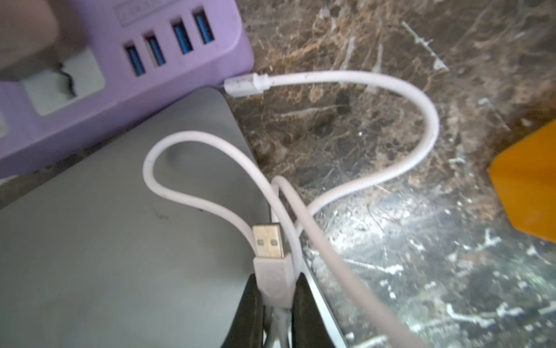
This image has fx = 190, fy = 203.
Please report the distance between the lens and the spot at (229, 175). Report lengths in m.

about 0.102 m

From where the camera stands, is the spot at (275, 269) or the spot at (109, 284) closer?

the spot at (275, 269)

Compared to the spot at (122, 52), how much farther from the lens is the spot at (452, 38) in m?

about 0.023 m

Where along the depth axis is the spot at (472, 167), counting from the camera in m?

about 0.112 m

